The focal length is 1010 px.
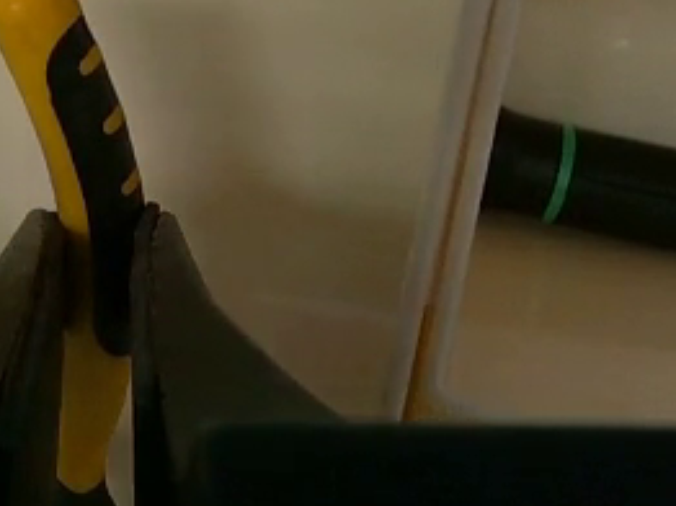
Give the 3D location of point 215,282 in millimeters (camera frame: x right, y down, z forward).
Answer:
(-25, 6, 203)

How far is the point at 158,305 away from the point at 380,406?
0.107 meters

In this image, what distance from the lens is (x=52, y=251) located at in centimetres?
12.4

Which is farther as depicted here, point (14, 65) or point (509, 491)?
point (14, 65)

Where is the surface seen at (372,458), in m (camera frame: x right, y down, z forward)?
(0.001, 0.007, 0.036)

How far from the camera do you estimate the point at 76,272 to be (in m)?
0.138

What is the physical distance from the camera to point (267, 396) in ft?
0.279

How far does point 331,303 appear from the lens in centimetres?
20.1

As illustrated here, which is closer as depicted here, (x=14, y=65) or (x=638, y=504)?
(x=638, y=504)

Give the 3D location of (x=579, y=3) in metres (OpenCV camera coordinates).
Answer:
(0.040, -0.042, 0.174)

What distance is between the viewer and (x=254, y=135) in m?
0.190

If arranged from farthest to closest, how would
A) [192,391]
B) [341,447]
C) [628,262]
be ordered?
[628,262]
[192,391]
[341,447]

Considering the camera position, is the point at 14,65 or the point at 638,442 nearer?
the point at 638,442

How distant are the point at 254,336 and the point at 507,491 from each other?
0.565 ft

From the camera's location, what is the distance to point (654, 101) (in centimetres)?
17.9

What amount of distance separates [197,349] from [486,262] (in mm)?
105

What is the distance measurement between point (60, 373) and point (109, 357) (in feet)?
0.093

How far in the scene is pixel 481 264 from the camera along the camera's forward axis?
19.2 cm

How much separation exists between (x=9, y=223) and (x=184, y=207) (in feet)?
0.129

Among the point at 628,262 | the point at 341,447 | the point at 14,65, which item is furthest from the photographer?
the point at 628,262

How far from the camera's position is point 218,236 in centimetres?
19.9

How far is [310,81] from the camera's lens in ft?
0.603

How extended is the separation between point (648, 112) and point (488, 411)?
0.064 m
